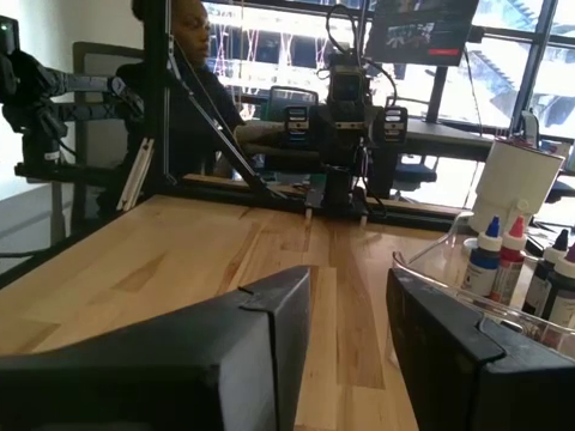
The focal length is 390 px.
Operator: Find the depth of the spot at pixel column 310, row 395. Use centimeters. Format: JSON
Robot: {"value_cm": 32.4}
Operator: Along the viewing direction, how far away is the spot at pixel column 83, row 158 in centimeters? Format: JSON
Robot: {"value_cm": 86.4}
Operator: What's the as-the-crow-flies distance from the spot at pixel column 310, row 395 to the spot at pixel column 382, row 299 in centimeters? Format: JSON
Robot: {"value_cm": 19.4}
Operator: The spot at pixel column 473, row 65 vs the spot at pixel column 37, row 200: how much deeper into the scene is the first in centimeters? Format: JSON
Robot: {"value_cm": 233.5}
